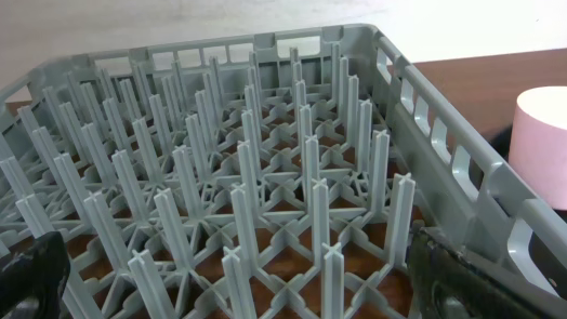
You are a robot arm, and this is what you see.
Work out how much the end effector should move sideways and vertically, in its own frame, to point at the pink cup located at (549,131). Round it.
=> right 9 in, down 2 in
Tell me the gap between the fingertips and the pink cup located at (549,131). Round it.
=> about 11 in
